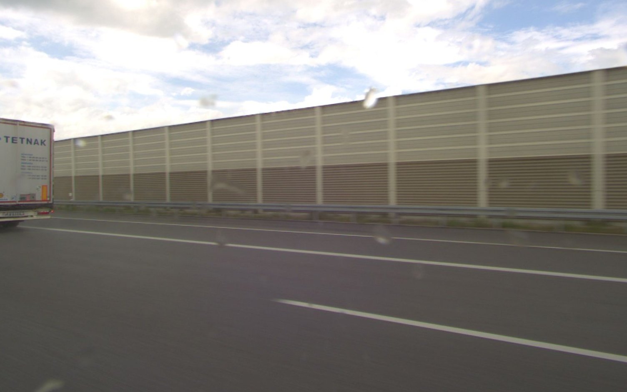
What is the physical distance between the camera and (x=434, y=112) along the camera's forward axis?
60.4 ft

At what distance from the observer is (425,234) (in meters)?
13.8

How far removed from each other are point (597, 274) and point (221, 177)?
20.9 meters

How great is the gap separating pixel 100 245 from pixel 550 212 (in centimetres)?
1459

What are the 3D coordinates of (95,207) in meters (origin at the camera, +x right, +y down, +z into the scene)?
(-16.53, 0.83, 30.75)

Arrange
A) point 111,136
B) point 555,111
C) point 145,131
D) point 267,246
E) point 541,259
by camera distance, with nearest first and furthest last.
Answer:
point 541,259 < point 267,246 < point 555,111 < point 145,131 < point 111,136

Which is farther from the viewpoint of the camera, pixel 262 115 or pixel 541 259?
pixel 262 115

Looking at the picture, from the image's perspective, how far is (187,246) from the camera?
426 inches

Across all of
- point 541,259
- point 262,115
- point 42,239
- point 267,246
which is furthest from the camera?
point 262,115

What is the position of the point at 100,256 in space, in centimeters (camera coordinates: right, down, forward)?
(-486, 131, 927)

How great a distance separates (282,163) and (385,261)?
15.0 metres

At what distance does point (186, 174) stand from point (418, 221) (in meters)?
15.8

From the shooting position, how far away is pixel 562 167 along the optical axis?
1582 centimetres

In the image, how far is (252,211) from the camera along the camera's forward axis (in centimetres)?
2179

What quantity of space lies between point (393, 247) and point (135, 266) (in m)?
6.13

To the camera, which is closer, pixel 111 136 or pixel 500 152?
pixel 500 152

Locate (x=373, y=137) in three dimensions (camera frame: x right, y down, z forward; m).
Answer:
(2.91, -2.76, 20.02)

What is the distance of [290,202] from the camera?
885 inches

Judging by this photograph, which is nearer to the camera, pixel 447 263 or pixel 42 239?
pixel 447 263

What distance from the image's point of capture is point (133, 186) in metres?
29.9

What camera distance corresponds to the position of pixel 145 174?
95.2ft

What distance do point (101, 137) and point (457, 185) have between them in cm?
2710

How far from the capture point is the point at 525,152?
54.6ft
